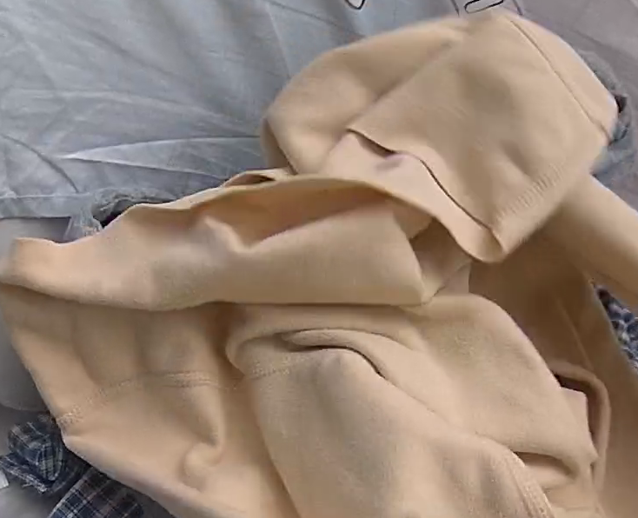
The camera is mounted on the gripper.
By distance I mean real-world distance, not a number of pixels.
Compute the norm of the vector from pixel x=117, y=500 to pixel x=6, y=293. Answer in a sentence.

The estimated distance from pixel x=6, y=293 to pixel x=117, y=500 is 0.101 metres.

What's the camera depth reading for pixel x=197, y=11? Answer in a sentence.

Pixel x=197, y=11 has a depth from the camera of 0.285 metres.

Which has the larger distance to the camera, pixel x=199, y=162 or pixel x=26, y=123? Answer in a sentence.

Measured from the camera, the farther of pixel x=199, y=162 and pixel x=26, y=123 is pixel x=199, y=162.

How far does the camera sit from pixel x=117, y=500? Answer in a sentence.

From the viewpoint of this photo, pixel x=117, y=500 is 0.256 metres away.

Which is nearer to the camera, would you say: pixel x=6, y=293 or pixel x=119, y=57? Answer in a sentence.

In the depth comparison of pixel x=6, y=293 and pixel x=119, y=57, the closer one is pixel x=6, y=293.

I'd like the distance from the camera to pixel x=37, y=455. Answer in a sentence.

The distance from the camera to pixel x=37, y=455 comes out to 0.266 metres.

